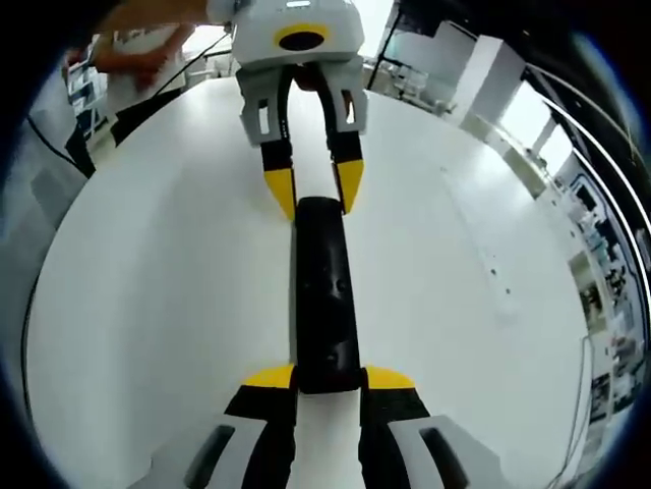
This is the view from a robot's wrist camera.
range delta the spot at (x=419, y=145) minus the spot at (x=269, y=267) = 19.4 cm
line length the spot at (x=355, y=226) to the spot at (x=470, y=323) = 14.5 cm
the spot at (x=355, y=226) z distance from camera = 19.4 cm
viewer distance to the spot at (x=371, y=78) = 126.3 cm
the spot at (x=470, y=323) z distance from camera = 16.5 cm
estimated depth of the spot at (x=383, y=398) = 7.3 cm
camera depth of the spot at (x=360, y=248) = 18.3 cm
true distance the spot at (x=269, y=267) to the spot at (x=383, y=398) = 11.9 cm
